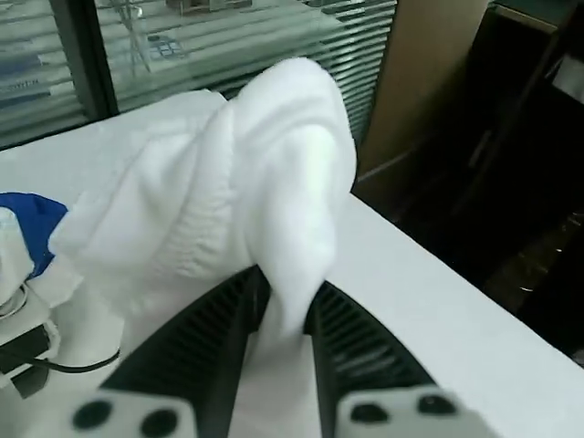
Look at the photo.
<question>Is pixel (274,137) nearer the camera than pixel (569,379) is?
[A] No
[B] Yes</question>
<answer>B</answer>
<question>depth of pixel (519,22)
[A] 121 inches
[B] 53 inches
[C] 80 inches</question>
<answer>B</answer>
<question>So how far is pixel (112,325) from pixel (122,81)?
[A] 48 inches
[B] 25 inches
[C] 13 inches</question>
<answer>B</answer>
<question>For this image, determine the depth of pixel (33,57).
[A] 60 inches
[B] 131 inches
[C] 13 inches
[D] 28 inches</question>
<answer>D</answer>
